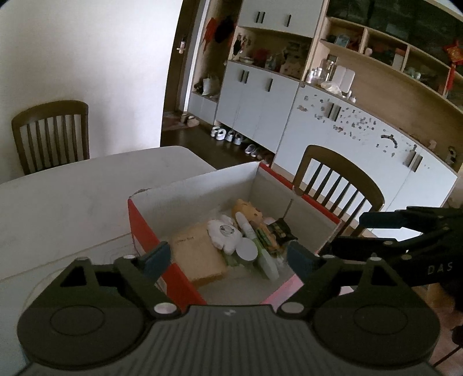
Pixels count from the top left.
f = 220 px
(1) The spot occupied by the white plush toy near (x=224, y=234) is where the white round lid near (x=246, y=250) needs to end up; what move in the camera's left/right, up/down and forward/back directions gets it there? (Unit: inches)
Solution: left 1.3 inches, up 1.2 inches, back 0.9 inches
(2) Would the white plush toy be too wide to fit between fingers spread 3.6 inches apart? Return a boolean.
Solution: false
